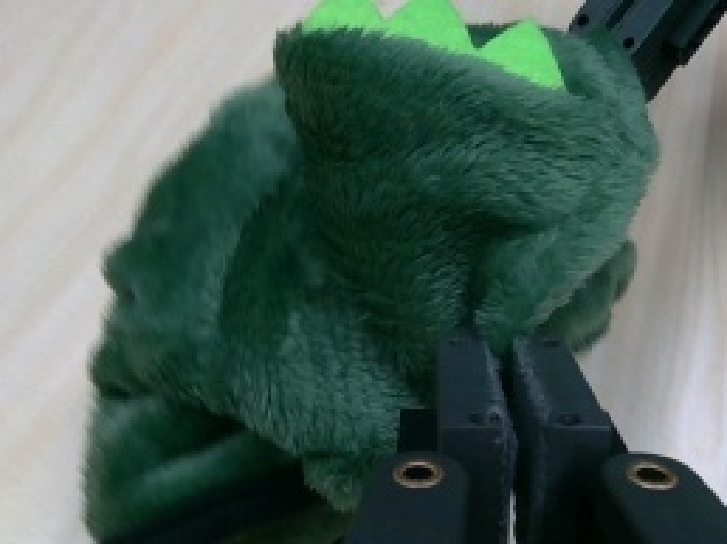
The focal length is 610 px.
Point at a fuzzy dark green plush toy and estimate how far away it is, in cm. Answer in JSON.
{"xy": [395, 204], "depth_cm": 11.8}
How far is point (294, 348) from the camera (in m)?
0.128
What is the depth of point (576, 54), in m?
0.123
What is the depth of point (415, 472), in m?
0.073
